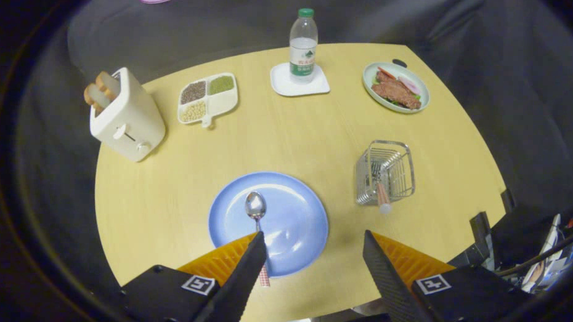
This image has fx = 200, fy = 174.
the pale handle seen at x=382, y=196 depth value: 9.2 inches
the surface at x=167, y=217 camera range: 13.7 inches
spoon (x, y): x=256, y=212
viewer distance to the blue plate seen at x=298, y=229: 12.9 inches
